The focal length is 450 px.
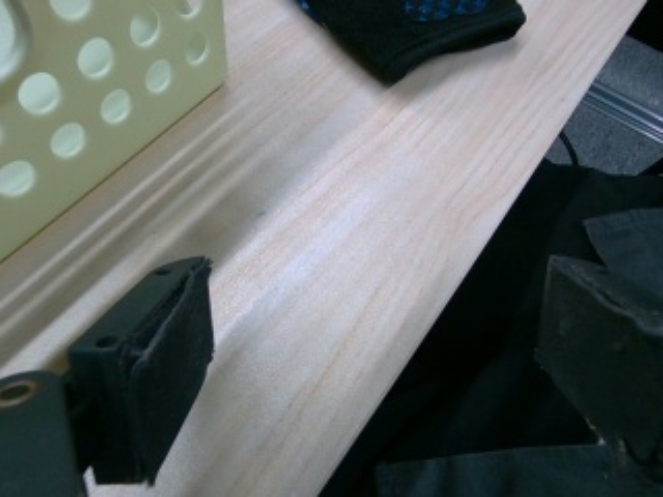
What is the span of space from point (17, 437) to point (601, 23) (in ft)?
0.78

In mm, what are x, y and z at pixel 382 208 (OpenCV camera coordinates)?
(16, -12, 137)

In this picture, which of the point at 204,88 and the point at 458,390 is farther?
the point at 458,390

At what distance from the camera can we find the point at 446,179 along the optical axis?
0.14 meters

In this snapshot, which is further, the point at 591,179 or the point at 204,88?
the point at 591,179

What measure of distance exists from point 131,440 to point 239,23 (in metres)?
0.15

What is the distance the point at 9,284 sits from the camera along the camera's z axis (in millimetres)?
117

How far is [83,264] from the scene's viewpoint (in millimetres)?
121

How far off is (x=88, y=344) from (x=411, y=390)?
7.13 inches

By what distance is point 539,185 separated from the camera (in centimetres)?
28.2

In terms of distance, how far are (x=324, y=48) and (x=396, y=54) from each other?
29mm

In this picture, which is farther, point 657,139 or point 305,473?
point 657,139

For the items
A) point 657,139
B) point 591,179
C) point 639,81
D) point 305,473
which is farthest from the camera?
point 639,81

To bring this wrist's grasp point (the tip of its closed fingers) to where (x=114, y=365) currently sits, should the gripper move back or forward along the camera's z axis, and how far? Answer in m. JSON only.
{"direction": "back", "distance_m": 0.051}

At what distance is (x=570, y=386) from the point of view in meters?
0.08

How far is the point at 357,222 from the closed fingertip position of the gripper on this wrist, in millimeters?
26

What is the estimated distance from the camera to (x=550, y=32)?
0.18m

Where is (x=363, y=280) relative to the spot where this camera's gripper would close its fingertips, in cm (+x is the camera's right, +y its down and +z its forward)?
(-0.3, 0.1, 1.2)

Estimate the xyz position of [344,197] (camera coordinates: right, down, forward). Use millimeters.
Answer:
(4, -16, 138)

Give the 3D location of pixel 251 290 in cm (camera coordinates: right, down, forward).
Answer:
(-2.1, 1.1, 12.2)

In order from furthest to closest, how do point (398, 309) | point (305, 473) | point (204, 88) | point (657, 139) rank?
point (657, 139) → point (204, 88) → point (398, 309) → point (305, 473)

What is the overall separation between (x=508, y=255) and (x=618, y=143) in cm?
132.8

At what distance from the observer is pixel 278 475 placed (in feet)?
0.33

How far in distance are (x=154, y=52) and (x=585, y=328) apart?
4.66 inches

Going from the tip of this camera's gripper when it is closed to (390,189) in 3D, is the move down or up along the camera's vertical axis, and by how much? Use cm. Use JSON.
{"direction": "up", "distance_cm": 2.6}

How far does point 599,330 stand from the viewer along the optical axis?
7.5 cm

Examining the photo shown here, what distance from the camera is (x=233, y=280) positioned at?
0.12m
